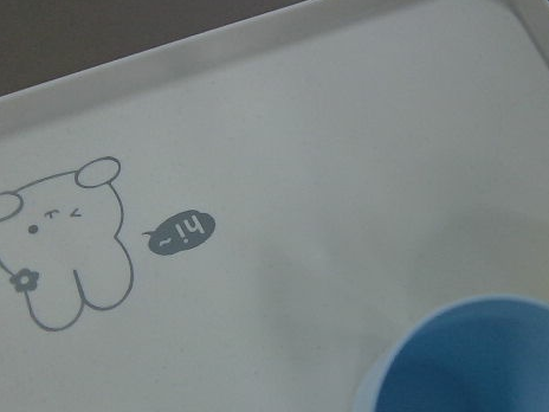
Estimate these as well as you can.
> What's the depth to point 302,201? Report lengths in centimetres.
about 24.1 centimetres
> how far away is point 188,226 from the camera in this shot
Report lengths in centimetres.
about 23.6 centimetres
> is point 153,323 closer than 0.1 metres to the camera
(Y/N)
N
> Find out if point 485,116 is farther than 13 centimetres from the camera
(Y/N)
Y
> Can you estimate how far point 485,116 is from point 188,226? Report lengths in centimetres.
about 14.7 centimetres
